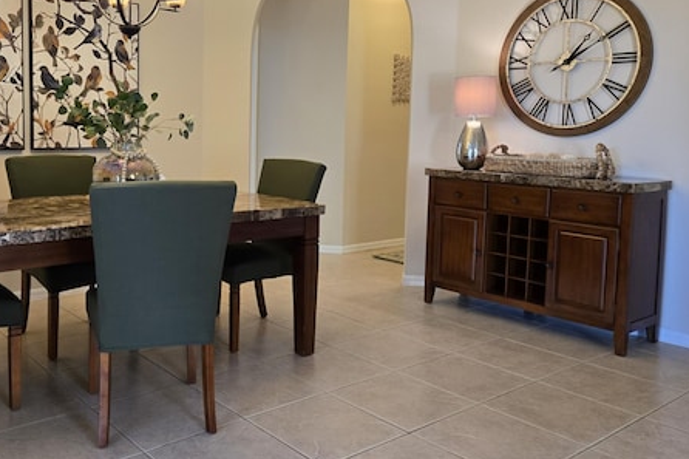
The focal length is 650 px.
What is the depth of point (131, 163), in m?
2.920
